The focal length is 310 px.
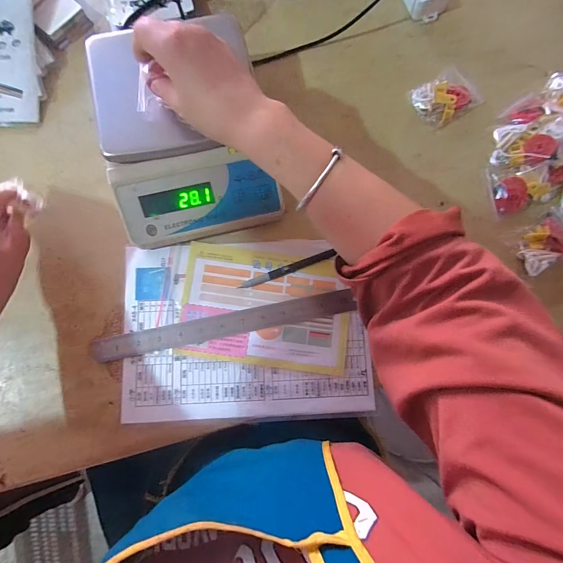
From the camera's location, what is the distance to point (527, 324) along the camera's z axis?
203 millimetres

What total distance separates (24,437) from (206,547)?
0.857 ft

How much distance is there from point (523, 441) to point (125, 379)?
0.369 meters

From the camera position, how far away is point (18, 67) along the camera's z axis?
1.335ft

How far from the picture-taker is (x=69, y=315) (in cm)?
37.2

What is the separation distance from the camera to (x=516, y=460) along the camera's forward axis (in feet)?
0.536

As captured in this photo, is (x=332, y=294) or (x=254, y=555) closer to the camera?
(x=254, y=555)

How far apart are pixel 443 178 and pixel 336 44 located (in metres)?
0.246

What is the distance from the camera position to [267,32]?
45.2cm

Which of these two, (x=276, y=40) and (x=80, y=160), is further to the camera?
(x=276, y=40)

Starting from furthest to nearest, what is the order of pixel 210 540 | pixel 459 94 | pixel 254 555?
pixel 459 94 → pixel 210 540 → pixel 254 555

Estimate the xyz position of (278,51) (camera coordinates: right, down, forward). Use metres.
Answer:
(-0.005, -0.329, 0.448)

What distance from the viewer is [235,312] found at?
375 millimetres

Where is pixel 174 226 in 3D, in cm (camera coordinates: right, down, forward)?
(-12.7, -6.5, 36.3)

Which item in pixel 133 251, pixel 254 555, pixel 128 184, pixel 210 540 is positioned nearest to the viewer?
pixel 254 555

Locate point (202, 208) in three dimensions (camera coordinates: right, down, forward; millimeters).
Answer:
(-94, -85, 365)

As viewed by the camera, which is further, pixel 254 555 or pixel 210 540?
pixel 210 540

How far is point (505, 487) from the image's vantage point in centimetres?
16.1

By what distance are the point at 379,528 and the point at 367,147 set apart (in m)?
0.409

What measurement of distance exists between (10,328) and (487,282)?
0.492 metres

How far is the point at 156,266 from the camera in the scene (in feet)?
1.259

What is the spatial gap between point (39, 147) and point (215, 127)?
30.5 centimetres

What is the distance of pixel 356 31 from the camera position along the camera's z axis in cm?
45.5
